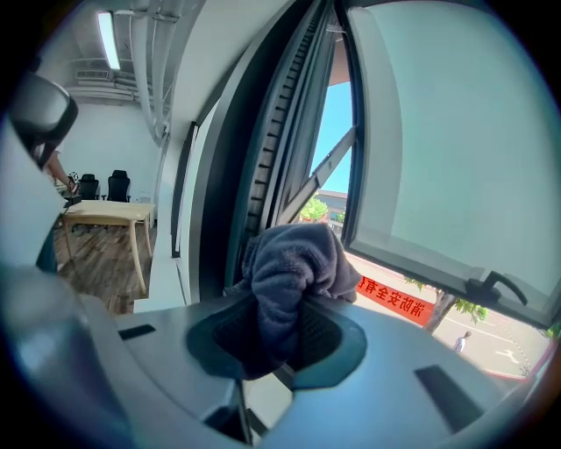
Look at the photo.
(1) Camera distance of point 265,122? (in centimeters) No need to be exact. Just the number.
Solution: 10
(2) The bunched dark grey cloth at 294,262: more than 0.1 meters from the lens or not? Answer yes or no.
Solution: No
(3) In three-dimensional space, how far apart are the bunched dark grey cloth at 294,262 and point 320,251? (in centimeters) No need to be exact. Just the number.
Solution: 2
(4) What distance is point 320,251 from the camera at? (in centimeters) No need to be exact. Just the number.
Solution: 9
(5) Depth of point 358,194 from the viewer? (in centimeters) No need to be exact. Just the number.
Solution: 30
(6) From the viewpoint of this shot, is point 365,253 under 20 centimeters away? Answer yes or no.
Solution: No
